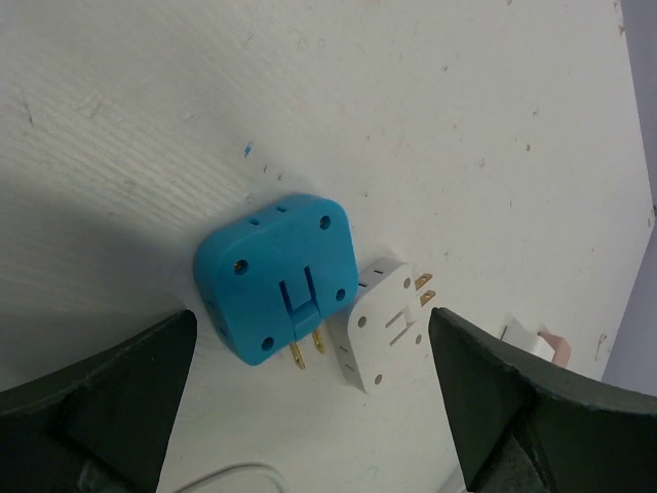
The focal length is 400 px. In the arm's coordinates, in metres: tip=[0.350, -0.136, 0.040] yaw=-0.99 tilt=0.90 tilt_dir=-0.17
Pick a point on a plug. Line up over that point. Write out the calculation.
Plug: at (277, 271)
Where the gripper would land: (292, 306)
Offset right in the picture ≈ -0.006 m
Offset up in the picture ≈ 0.016 m
Picture right, in the arm's axes = (cos(yaw), sin(yaw)) = (cos(-0.99), sin(-0.99)) = (0.549, -0.836)
Picture up, in the arm's axes = (-sin(yaw), cos(yaw)) = (0.836, 0.549)
Move = offset right × picture right + offset up × picture up = -0.006 × (0.549, -0.836) + 0.016 × (0.836, 0.549) = (0.010, 0.014) m
New position = tip + move = (0.350, -0.136) + (0.010, 0.014) = (0.360, -0.122) m
Length of the move = √(0.010² + 0.014²) = 0.017 m
Already lined up (within 0.02 m)? 0.017 < 0.02, so yes
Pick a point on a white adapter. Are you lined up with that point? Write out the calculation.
White adapter: at (380, 338)
Where the gripper would land: (292, 306)
Offset right in the picture ≈ 0.059 m
Offset up in the picture ≈ -0.034 m
Picture right, in the arm's axes = (cos(yaw), sin(yaw)) = (cos(-0.99), sin(-0.99)) = (0.549, -0.836)
Picture up, in the arm's axes = (-sin(yaw), cos(yaw)) = (0.836, 0.549)
Move = offset right × picture right + offset up × picture up = 0.059 × (0.549, -0.836) + (-0.034) × (0.836, 0.549) = (0.004, -0.068) m
New position = tip + move = (0.350, -0.136) + (0.004, -0.068) = (0.354, -0.204) m
Length of the move = √(0.004² + (-0.068)²) = 0.068 m
Lined up (within 0.02 m)? 0.068 ≥ 0.02, so no
